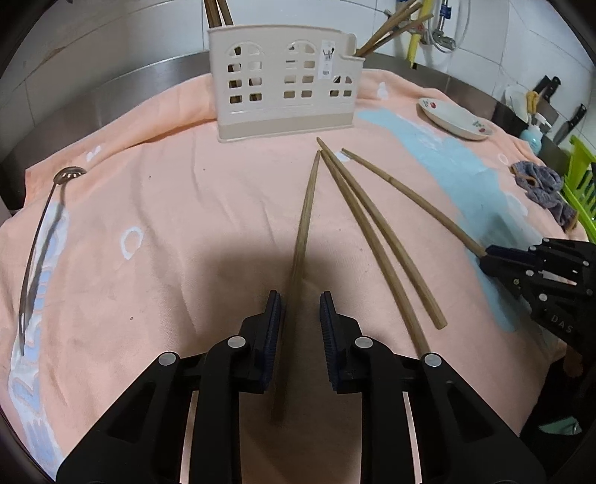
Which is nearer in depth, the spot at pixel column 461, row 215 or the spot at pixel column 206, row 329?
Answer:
The spot at pixel column 206, row 329.
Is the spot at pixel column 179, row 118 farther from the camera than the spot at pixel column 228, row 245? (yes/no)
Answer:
Yes.
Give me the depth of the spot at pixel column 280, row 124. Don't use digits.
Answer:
Ten inches.
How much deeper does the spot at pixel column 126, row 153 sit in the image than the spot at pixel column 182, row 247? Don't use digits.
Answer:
Three inches.
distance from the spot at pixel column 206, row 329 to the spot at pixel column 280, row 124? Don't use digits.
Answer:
Nine inches.
